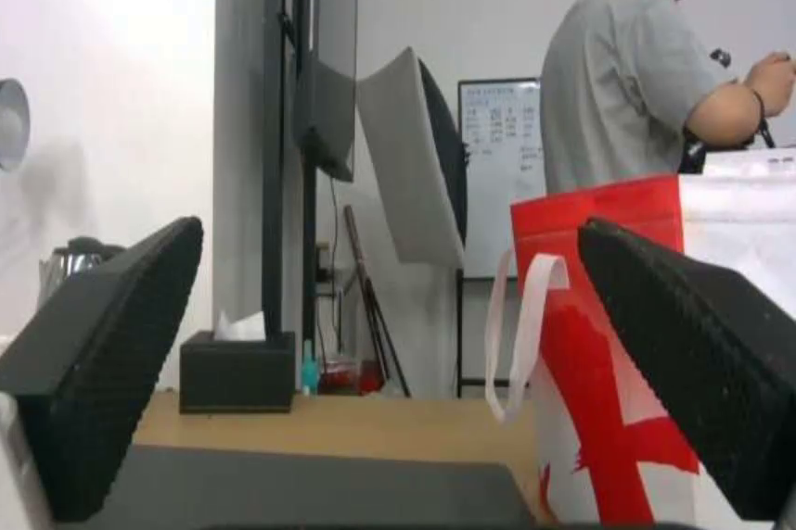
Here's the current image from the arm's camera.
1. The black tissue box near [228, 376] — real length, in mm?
Roughly 206 millimeters at its longest.
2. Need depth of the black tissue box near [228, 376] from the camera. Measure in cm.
That's 81.7 centimeters.
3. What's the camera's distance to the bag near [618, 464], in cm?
I'd estimate 34.6 centimeters.
